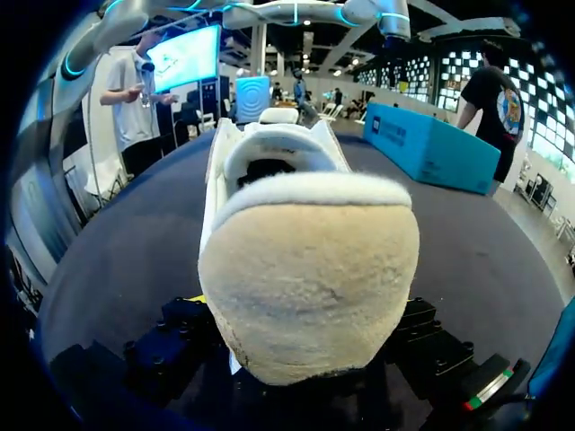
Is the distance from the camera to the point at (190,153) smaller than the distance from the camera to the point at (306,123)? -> Yep.
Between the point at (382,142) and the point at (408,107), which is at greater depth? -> The point at (408,107).
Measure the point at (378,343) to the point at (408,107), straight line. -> About 7.27 m.
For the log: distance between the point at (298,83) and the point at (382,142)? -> About 3.19 m.
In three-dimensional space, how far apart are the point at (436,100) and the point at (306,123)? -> About 5.16 m.
